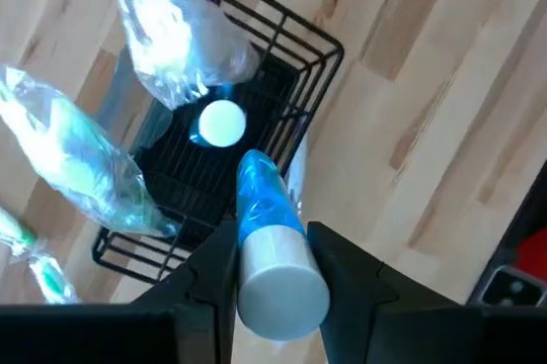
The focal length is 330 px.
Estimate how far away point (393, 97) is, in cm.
27.8
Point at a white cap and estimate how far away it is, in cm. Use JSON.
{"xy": [284, 294], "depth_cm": 7.5}
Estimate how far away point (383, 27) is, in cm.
26.9
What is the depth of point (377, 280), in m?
0.066
